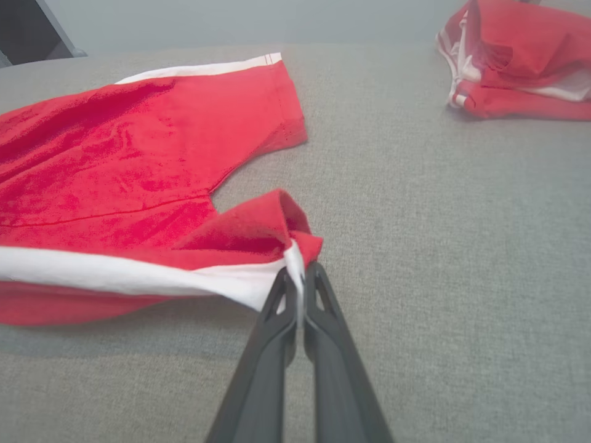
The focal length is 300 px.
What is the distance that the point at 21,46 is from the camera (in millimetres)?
1174

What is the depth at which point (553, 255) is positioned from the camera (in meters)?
0.18

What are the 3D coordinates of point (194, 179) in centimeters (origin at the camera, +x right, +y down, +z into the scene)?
(-8.0, -3.3, 24.2)

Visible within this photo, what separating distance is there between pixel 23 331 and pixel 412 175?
29.6 cm

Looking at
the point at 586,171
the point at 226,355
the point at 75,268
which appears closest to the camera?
the point at 75,268

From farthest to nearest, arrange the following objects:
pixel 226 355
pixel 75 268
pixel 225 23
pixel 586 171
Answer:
1. pixel 225 23
2. pixel 586 171
3. pixel 226 355
4. pixel 75 268

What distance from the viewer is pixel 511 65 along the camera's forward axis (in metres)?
0.25

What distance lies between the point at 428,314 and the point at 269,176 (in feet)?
0.49

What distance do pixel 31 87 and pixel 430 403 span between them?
22.72 inches

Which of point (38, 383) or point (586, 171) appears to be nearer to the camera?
point (38, 383)

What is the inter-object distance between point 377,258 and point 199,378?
0.13m

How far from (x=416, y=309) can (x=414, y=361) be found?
2.9 centimetres

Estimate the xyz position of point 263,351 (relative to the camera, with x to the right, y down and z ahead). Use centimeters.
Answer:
(-0.8, 3.0, 6.8)

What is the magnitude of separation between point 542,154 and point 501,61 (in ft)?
0.29

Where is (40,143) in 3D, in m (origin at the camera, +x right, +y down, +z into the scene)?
(-0.230, -0.071, 0.274)

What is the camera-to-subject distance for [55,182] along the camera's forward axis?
0.828 ft

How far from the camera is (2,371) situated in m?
0.19

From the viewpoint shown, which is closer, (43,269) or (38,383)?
(43,269)

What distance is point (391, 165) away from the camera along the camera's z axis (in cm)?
23.5

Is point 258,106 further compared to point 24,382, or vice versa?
point 258,106

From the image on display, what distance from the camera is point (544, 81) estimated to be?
25.4cm

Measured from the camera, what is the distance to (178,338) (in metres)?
0.18

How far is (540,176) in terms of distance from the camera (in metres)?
0.22
